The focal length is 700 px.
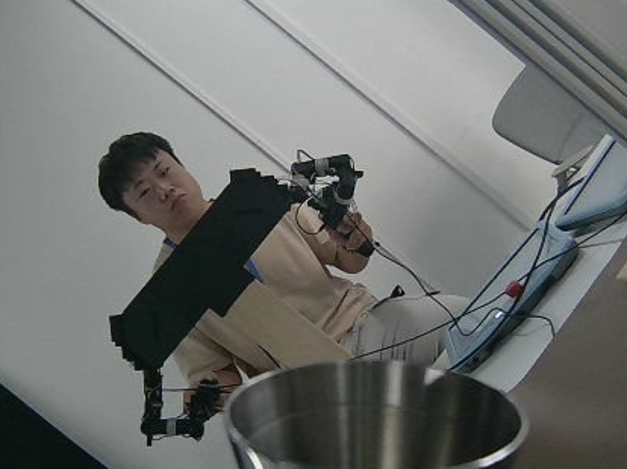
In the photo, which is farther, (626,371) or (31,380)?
(31,380)

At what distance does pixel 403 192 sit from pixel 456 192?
21.3 cm

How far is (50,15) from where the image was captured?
267.3 centimetres

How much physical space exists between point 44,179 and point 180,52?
697mm

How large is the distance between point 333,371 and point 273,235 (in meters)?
1.61

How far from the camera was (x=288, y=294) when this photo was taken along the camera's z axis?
181.4 centimetres

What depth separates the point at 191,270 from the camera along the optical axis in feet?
4.29

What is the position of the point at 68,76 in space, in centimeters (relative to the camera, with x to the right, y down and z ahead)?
(-90.9, -58.7, 265.2)

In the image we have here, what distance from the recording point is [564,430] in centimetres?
58.9

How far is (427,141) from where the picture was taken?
2.78 metres

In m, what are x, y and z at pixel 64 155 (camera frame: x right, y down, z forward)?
(-0.917, -0.292, 2.609)

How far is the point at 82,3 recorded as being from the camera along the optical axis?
2.68 metres

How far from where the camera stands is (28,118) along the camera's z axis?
261.1 centimetres

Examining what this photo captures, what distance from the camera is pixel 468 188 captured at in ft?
9.16

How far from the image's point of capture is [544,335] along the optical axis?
104.6 centimetres

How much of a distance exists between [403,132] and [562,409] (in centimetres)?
224.2

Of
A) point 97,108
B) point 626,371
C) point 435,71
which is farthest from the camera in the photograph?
point 435,71

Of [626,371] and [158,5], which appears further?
[158,5]

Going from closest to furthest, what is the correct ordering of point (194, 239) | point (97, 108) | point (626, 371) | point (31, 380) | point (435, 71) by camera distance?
point (626, 371)
point (194, 239)
point (31, 380)
point (97, 108)
point (435, 71)

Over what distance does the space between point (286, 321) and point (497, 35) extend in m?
0.72

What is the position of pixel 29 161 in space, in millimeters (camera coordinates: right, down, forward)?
(-1038, -268, 2590)

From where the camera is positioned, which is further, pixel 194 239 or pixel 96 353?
pixel 96 353

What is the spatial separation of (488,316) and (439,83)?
1.77 meters
